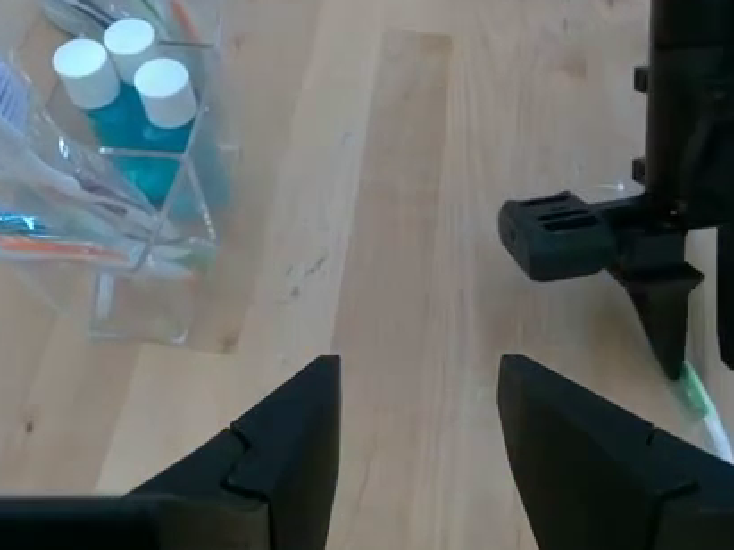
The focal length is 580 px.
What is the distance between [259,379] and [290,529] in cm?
22.0

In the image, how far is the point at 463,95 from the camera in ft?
1.22

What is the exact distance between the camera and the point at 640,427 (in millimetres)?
75

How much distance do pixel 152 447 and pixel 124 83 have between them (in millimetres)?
165

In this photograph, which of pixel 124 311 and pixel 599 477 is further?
pixel 124 311

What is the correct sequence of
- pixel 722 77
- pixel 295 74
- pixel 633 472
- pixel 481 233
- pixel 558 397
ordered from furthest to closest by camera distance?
pixel 295 74, pixel 481 233, pixel 722 77, pixel 558 397, pixel 633 472

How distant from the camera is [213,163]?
296 millimetres

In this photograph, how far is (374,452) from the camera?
10.60 inches

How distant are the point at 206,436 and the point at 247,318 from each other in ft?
0.20

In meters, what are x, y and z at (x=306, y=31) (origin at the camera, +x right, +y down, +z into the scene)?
(-0.042, -0.166, 0.392)

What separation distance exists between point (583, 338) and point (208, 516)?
11.25 inches

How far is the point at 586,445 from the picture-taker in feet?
0.24

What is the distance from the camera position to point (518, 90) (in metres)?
0.38

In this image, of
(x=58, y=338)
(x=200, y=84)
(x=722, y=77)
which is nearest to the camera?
(x=722, y=77)

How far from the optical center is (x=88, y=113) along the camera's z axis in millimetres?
255

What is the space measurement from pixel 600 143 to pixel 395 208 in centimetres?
14.0

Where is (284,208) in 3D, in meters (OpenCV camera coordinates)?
(-0.047, -0.038, 0.328)

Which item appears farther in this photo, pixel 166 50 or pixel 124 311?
pixel 124 311

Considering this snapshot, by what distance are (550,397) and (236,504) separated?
1.96 inches

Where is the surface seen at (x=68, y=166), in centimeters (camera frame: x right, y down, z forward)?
(-9.5, -3.5, 18.3)

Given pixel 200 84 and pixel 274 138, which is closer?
pixel 200 84

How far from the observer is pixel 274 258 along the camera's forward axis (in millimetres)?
313

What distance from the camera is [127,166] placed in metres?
0.26
